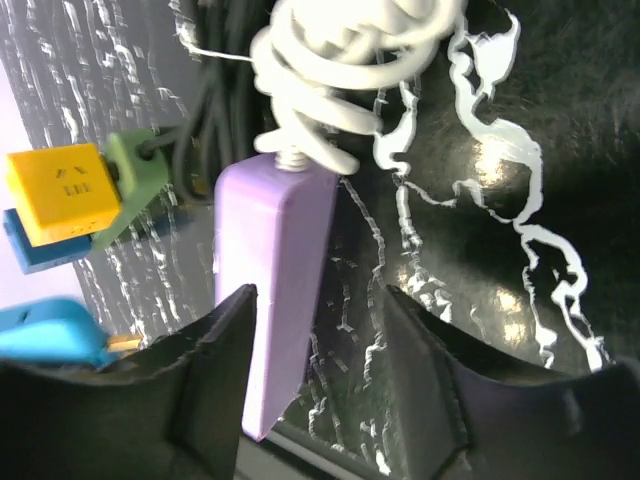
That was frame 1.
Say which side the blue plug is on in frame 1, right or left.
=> Left
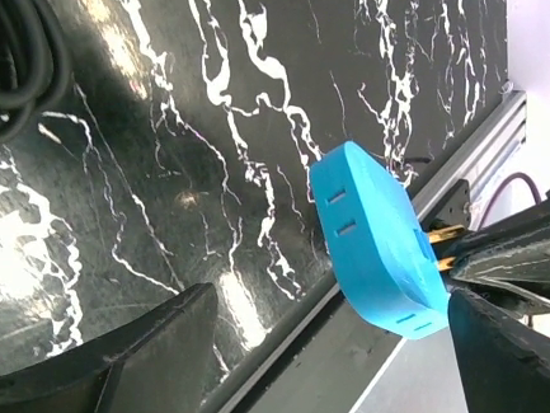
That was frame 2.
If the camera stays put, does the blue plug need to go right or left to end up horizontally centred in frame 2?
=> Left
